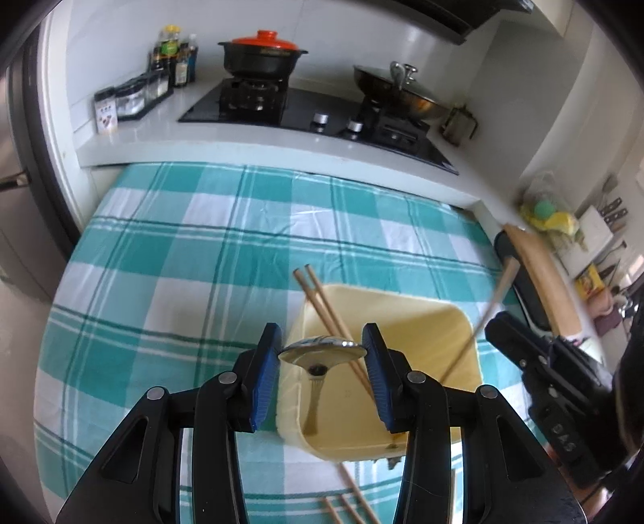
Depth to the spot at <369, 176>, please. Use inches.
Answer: Roughly 19.9 inches from the viewpoint.
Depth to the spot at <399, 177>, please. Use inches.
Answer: Roughly 20.2 inches from the viewpoint.
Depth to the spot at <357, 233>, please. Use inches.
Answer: Roughly 16.6 inches from the viewpoint.
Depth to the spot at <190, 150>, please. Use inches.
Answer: Roughly 15.9 inches from the viewpoint.
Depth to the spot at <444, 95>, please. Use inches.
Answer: Roughly 31.6 inches from the viewpoint.
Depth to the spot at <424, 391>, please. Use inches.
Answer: Roughly 2.6 inches from the viewpoint.
